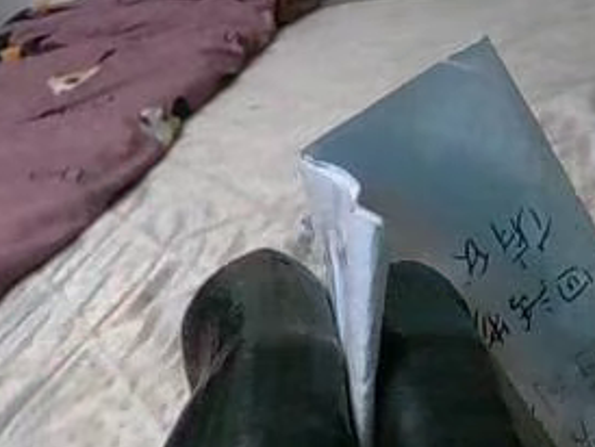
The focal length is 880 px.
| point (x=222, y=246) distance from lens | 0.688 m |
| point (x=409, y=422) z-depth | 0.066 m |
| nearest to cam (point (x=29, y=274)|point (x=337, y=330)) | Point (x=337, y=330) |
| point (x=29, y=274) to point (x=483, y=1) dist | 0.763 m |
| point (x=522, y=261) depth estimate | 0.113 m |
